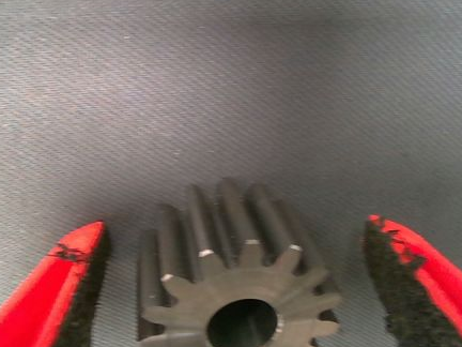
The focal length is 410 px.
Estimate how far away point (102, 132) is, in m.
0.09
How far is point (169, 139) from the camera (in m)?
0.09
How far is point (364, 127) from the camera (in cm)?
9.8
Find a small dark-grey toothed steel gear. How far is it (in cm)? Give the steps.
Pixel: (237, 296)
Endpoints: (138, 281), (332, 281)
Apparent size = 332 - 138 = 194 px
Real size ~ 3.9 cm
Depth = focal length * real size / apparent size = 410 * 3.9 / 194 = 8.2 cm
